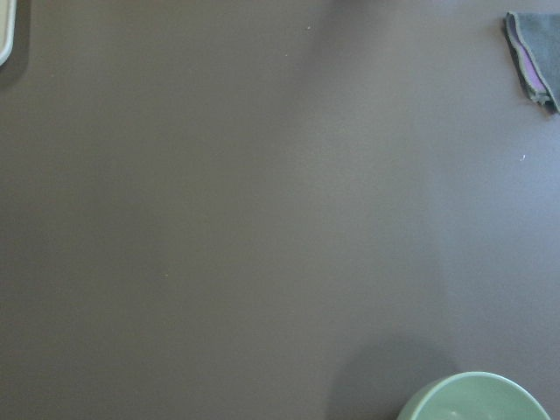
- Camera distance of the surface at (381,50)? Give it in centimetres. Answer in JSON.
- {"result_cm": 43}
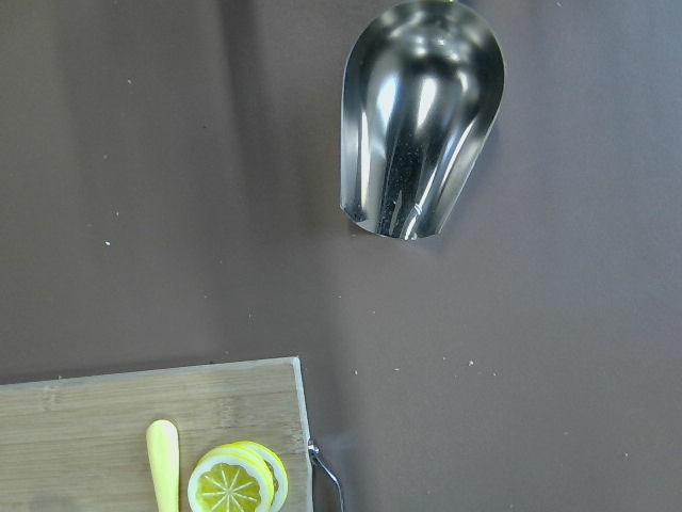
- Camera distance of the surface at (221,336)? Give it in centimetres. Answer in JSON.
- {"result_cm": 36}
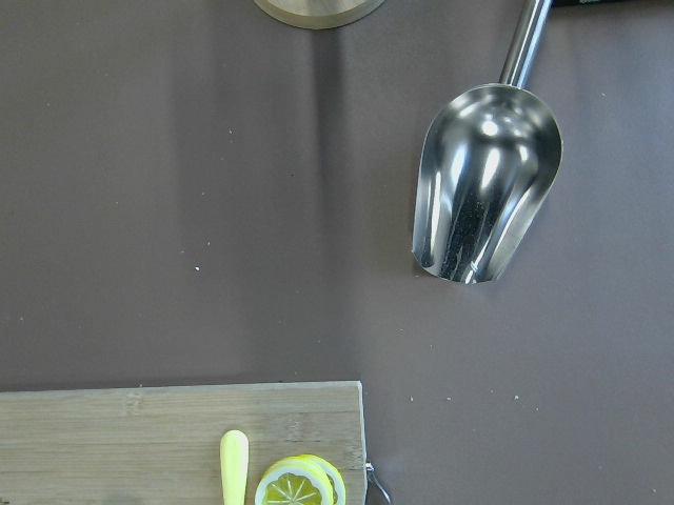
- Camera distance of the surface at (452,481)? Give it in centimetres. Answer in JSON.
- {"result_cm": 38}
